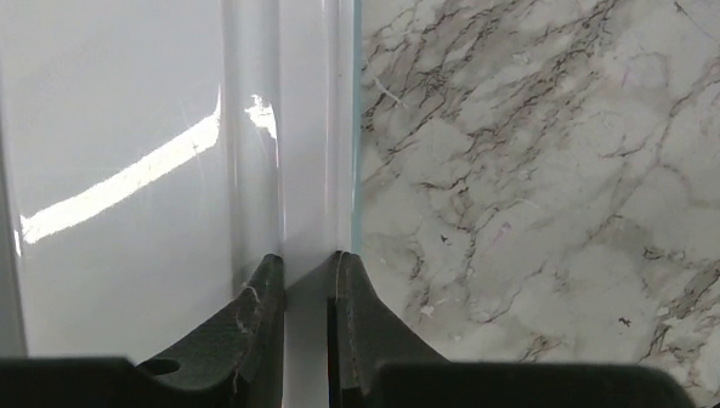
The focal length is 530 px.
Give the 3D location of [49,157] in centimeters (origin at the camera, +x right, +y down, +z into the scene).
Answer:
(-8.0, -1.2, 13.1)

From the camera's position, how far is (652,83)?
31.8cm

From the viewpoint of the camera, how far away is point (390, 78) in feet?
0.979

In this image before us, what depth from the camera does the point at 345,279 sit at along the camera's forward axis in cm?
12.1

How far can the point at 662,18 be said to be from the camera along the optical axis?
1.023 ft

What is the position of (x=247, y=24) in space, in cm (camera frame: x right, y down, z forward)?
(-2.9, -4.5, 13.1)

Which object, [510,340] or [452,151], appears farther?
[510,340]

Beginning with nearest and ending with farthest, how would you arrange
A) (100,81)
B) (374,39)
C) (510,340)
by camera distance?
(100,81)
(374,39)
(510,340)

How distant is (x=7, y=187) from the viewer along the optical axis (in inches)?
5.15

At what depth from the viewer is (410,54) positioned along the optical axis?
298 millimetres

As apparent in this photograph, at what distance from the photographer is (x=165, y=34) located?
0.422ft

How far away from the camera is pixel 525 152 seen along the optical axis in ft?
1.039

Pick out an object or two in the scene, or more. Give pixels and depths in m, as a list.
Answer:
- white lid (112, 84): 0.129 m

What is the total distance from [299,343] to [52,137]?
0.274 feet

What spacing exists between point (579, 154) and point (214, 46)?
0.836ft

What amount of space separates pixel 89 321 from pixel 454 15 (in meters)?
0.244

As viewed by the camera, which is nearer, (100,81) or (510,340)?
(100,81)

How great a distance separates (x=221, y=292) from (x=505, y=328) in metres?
0.239
